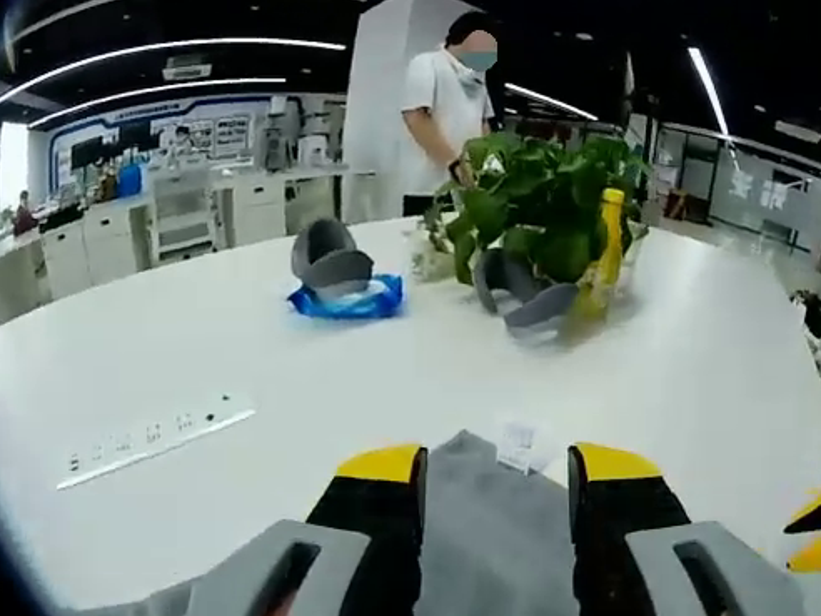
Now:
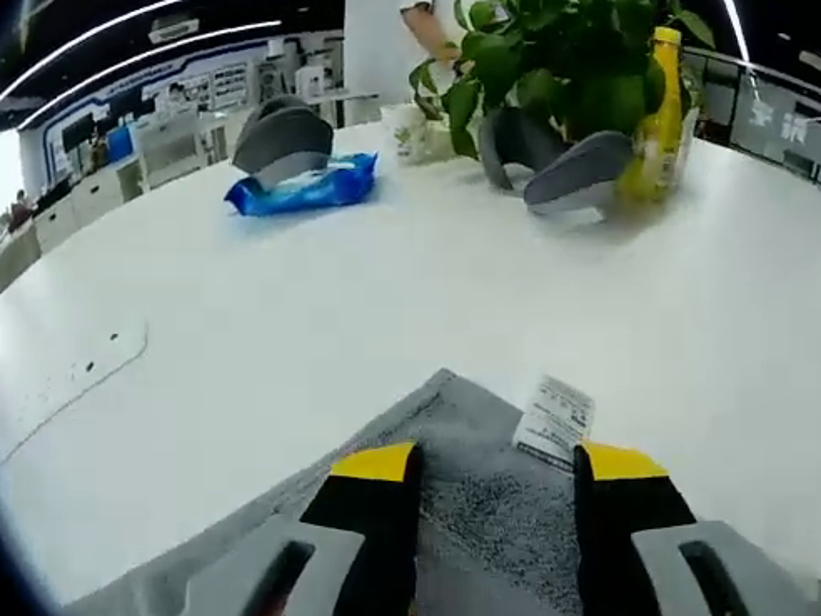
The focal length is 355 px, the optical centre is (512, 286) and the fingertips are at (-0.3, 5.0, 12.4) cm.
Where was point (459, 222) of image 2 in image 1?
[463, 338]
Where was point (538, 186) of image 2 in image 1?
[514, 317]
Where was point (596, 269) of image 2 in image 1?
[558, 371]
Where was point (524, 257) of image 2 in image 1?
[506, 365]
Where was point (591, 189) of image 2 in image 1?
[549, 321]
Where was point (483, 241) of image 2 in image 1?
[479, 353]
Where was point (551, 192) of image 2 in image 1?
[523, 322]
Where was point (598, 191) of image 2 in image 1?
[554, 321]
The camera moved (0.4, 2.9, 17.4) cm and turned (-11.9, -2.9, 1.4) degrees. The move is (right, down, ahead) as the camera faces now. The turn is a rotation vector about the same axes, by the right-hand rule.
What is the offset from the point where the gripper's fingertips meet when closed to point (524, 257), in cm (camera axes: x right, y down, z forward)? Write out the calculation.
Same point in image 1: (506, 365)
Lens distortion: too large to triangulate
Depth by eye ≈ 25.5 cm
Right of the camera = (x - centre x) × depth / focal length = (524 - 512) × 25.5 / 355 = 0.9 cm
Down from the camera = (y - centre y) × depth / focal length = (257 - 286) × 25.5 / 355 = -2.1 cm
Offset = (right, down, depth) - fingertips = (0.9, -2.1, 25.5) - (-0.3, 5.0, 12.4) = (1.2, -7.1, 13.1) cm
If I closed now, would that point be between the fingertips? no
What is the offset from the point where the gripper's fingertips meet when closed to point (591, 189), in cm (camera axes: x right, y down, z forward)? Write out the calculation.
Same point in image 1: (549, 321)
Lens distortion: too large to triangulate
Depth by eye ≈ 29.8 cm
Right of the camera ≈ 7.0 cm
Down from the camera ≈ -8.5 cm
Offset = (right, down, depth) - fingertips = (7.0, -8.5, 29.8) - (-0.3, 5.0, 12.4) = (7.3, -13.5, 17.4) cm
If I closed now, would that point be between the fingertips? no
